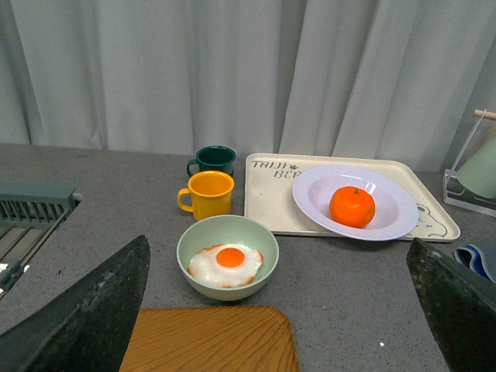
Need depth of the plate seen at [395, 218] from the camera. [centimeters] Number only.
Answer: 55.1
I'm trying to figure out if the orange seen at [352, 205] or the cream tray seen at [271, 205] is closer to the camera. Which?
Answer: orange
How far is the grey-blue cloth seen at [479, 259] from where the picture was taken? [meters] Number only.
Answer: 0.468
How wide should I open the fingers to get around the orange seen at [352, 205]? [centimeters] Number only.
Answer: 7.3
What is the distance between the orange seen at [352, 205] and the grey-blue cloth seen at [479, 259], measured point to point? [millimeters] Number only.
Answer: 203
